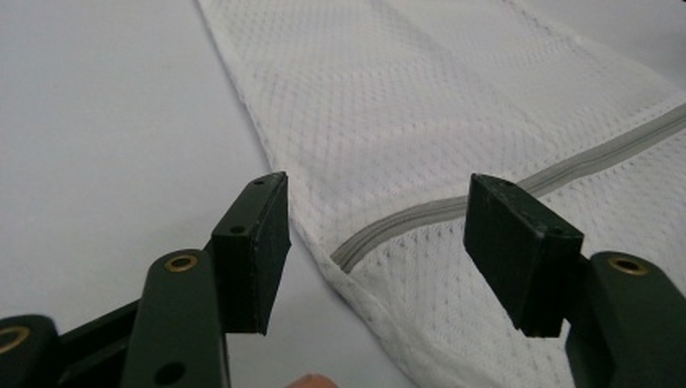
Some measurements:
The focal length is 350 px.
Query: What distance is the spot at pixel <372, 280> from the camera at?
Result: about 14.4 cm
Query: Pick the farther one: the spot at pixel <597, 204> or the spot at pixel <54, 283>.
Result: the spot at pixel <597, 204>
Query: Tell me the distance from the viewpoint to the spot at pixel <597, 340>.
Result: about 6.1 cm
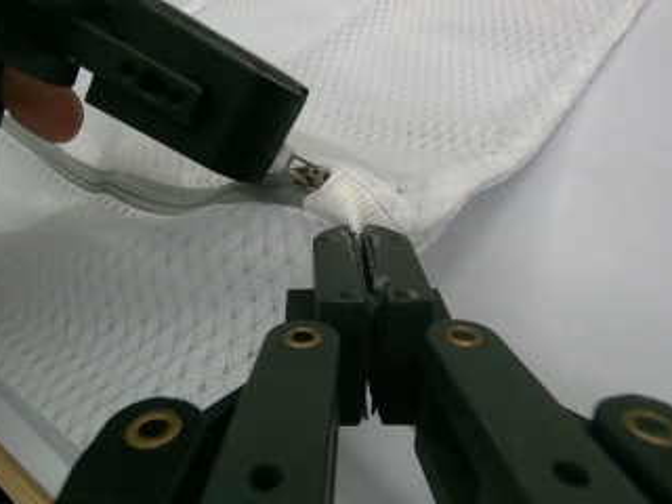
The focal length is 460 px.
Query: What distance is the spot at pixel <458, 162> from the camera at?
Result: about 19.1 cm
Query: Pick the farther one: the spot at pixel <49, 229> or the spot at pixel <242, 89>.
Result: the spot at pixel <49, 229>
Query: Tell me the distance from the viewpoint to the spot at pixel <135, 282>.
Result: about 17.2 cm
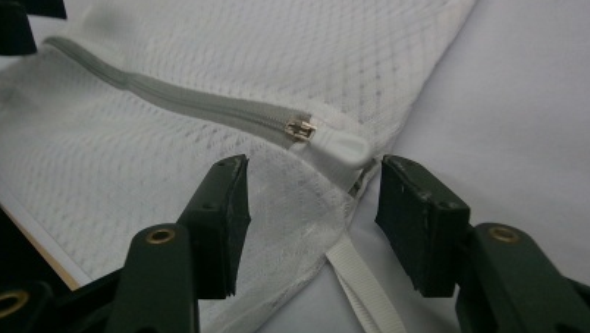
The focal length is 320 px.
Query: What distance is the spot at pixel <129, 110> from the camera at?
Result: about 18.5 cm
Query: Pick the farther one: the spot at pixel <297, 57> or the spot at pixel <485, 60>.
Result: the spot at pixel <297, 57>
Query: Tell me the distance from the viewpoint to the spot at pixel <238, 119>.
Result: about 14.1 cm
